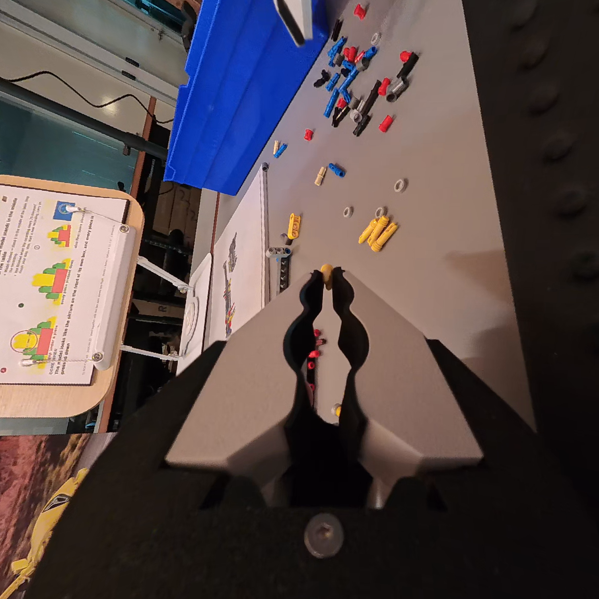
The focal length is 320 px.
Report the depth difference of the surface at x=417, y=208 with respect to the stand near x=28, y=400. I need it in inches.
-10.1 inches

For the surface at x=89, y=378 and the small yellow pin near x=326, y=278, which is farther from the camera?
the surface at x=89, y=378

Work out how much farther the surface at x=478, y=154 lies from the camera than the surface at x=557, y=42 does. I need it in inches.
1.7 inches

